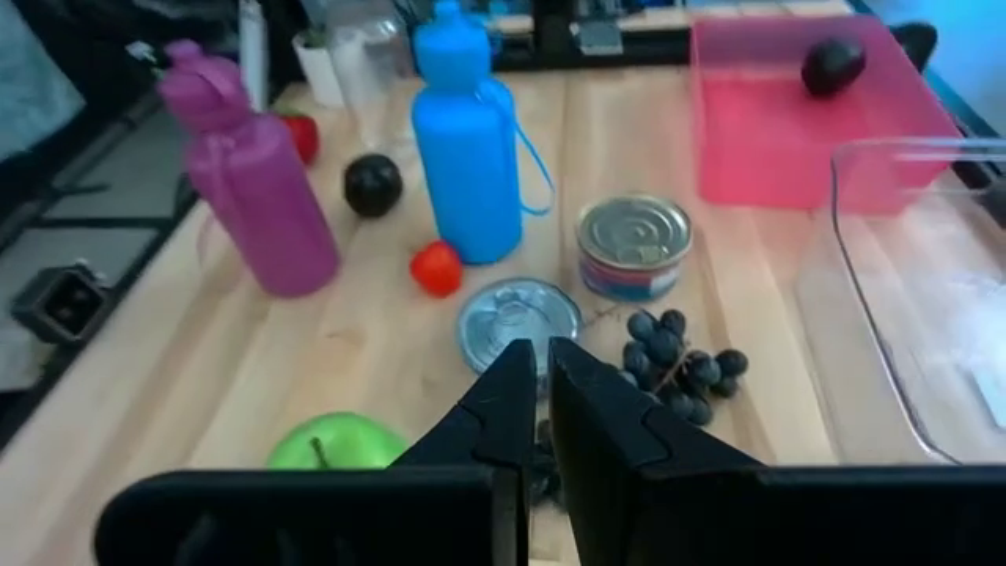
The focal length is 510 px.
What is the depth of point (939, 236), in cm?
40.2
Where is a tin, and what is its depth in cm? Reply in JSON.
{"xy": [634, 230], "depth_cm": 38.3}
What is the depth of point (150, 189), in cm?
216.9
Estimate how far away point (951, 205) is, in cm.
42.5
